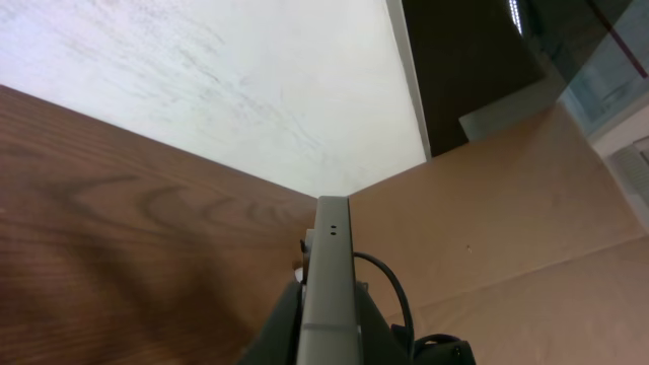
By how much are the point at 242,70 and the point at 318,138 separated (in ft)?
0.872

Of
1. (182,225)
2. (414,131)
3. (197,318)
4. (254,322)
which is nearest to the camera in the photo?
(197,318)

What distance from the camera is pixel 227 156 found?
58.5 centimetres

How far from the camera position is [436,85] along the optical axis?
0.794 metres

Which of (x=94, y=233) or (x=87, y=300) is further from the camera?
(x=94, y=233)

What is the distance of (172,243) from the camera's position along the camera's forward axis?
0.416m

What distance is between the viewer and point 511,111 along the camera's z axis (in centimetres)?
98.5

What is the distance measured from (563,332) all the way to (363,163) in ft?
2.208

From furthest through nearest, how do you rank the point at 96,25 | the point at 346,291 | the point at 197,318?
the point at 197,318, the point at 96,25, the point at 346,291

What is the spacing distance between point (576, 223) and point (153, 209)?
3.251 ft

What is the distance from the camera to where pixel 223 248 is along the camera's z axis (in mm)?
509

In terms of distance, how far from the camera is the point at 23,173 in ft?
0.947

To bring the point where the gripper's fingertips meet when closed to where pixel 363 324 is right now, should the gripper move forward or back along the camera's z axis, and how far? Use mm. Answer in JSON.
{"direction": "back", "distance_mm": 27}

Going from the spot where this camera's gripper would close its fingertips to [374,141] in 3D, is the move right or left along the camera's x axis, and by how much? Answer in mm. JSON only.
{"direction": "right", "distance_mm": 109}

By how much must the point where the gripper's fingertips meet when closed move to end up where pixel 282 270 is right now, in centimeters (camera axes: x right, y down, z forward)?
(-8.9, 14.0, 55.9)

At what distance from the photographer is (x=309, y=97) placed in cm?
49.8

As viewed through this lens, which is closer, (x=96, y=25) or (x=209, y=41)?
(x=96, y=25)

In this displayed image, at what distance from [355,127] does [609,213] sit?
72.2cm

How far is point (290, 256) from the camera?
71.4 centimetres

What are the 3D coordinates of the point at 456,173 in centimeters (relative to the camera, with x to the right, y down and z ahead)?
(39.9, -2.8, 101.4)

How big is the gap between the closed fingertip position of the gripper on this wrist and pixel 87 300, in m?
0.303

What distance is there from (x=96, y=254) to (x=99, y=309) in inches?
2.07

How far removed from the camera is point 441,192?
1.022 meters

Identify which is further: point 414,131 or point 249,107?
point 414,131

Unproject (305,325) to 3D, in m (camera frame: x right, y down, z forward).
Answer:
(-0.005, 0.030, 0.069)

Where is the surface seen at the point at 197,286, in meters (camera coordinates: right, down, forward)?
(-0.169, 0.134, 0.426)

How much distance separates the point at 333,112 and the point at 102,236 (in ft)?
1.230
